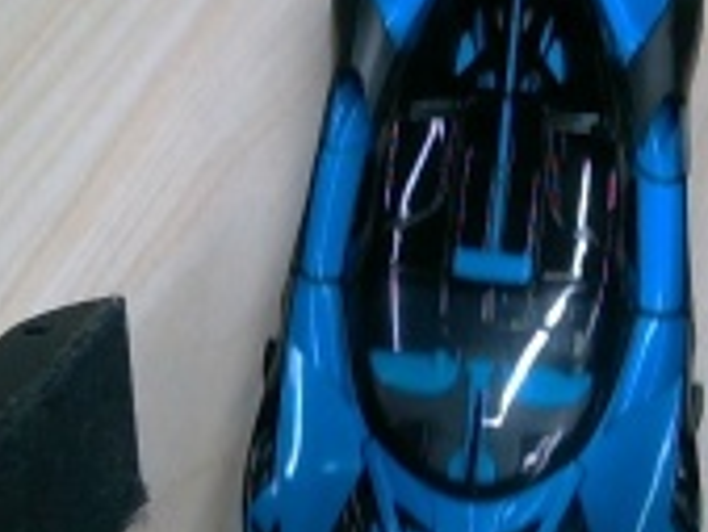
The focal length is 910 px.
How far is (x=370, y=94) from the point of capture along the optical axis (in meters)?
0.155

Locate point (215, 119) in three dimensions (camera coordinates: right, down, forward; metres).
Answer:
(-0.028, -0.030, 0.188)

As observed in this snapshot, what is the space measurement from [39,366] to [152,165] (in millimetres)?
109

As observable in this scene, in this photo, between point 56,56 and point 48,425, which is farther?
point 56,56

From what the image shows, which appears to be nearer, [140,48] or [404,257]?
[404,257]

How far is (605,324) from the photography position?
0.138 meters

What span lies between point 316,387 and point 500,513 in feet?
0.108

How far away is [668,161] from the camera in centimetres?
14.8

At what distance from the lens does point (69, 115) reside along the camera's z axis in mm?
191

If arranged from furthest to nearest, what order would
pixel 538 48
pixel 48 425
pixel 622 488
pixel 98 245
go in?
pixel 98 245 > pixel 538 48 > pixel 622 488 > pixel 48 425

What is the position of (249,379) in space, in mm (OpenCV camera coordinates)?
(-19, 21, 165)

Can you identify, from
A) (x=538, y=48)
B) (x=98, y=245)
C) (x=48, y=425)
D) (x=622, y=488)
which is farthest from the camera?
(x=98, y=245)

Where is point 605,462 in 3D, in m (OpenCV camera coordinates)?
(0.037, 0.029, 0.131)

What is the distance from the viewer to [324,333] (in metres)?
0.141

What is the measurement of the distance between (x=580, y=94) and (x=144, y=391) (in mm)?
93

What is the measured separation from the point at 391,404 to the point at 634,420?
3.6cm

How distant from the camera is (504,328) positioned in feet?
0.451

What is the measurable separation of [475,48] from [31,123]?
0.095 m

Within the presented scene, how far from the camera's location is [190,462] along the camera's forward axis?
160mm

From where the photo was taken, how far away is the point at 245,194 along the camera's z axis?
7.11 inches

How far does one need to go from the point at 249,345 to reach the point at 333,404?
0.115ft

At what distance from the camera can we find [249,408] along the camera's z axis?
16.3 centimetres

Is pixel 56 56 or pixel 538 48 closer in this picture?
pixel 538 48
